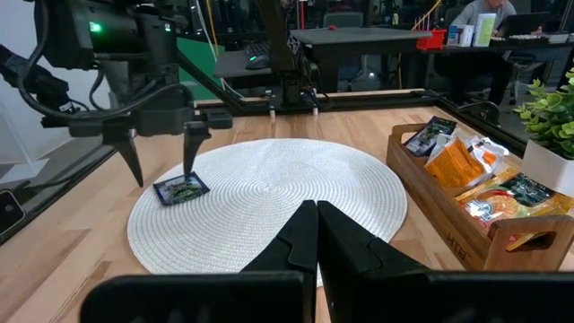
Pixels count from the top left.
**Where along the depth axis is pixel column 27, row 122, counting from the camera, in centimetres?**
Maybe 247.8cm.

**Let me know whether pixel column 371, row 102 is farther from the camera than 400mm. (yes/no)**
Yes.

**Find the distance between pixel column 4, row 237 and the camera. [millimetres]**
About 348mm from the camera.

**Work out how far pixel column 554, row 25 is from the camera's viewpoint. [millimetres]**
Around 2555mm.

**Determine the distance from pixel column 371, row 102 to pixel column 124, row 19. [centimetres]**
Roughly 59.6cm.

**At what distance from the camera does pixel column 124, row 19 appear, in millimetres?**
Approximately 289mm.

